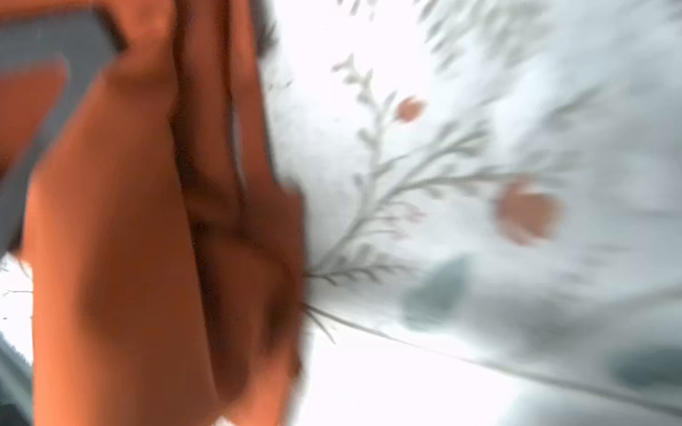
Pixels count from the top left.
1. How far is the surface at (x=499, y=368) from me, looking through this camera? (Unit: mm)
115mm or so.
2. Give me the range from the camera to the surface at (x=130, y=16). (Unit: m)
The camera is 0.126m from the surface at (x=130, y=16).
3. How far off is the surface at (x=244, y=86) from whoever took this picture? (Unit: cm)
Estimated at 14.0cm.
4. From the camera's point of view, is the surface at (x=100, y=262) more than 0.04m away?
yes
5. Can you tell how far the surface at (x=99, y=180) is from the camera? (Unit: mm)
About 115mm from the camera.
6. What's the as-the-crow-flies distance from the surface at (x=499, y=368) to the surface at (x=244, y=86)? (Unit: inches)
Estimated: 3.8in.
